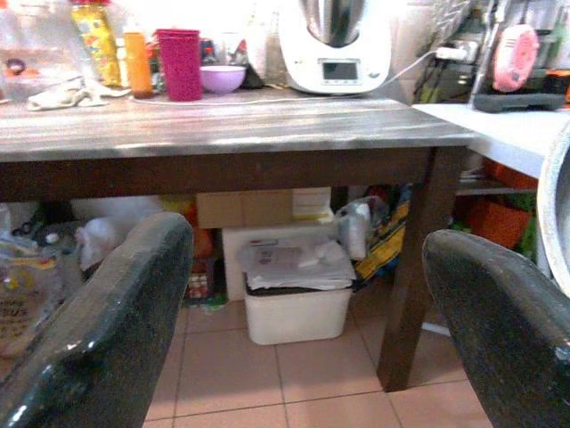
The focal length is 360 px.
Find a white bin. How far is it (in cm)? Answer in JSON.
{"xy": [294, 295], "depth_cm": 96.5}
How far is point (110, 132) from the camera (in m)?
0.59
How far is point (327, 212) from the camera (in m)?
1.19
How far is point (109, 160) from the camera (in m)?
0.53
